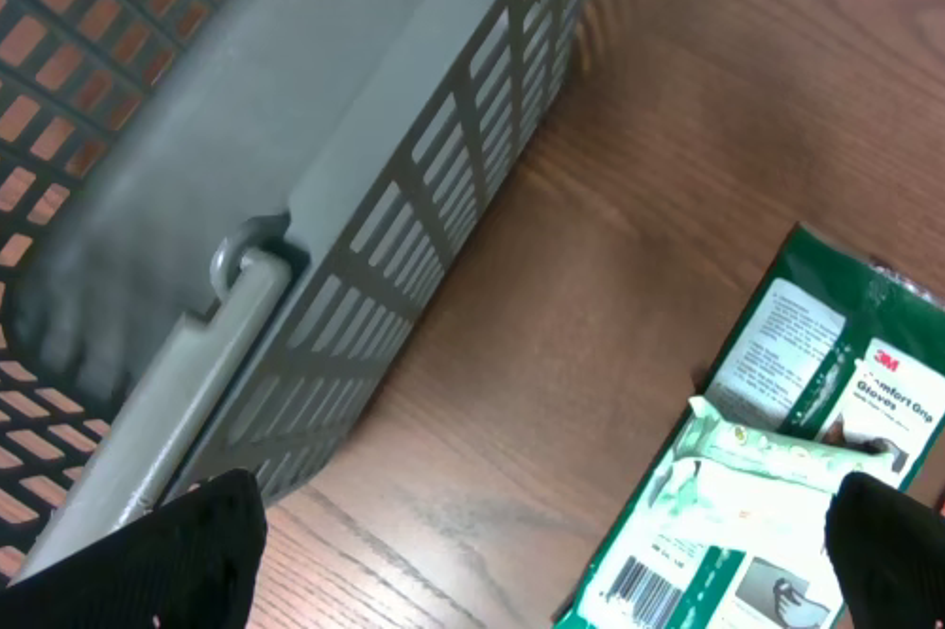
[request] Would a person carrying the grey basket at (197, 242) over to the green-and-white pack at (843, 371) have to move it toward the right or the left side of the photo?
[reply] right
[request] Down or up in the picture: which way must the green-and-white pack at (843, 371) go to end up at the grey basket at (197, 242)?
[reply] up
[request] Does a 6 inches forward stroke of the gripper carry the fingertips past the grey basket at (197, 242)? Return a boolean.
[reply] false
